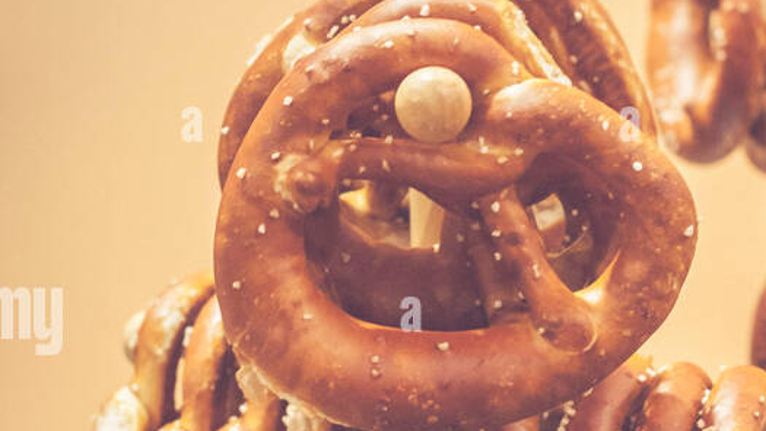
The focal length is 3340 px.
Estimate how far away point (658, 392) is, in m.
0.988
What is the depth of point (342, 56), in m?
0.949
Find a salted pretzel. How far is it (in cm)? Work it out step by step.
Location: (499, 231)
Edge pixels: (219, 215), (690, 244)
Span in pixels = √((690 − 219)² + (244 − 215)²) = 472 px
Physical span ≈ 13.4 cm
Depth = focal length × physical span / span in pixels = 3340 × 13.4 / 472 = 94.8 cm
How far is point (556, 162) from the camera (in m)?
0.973
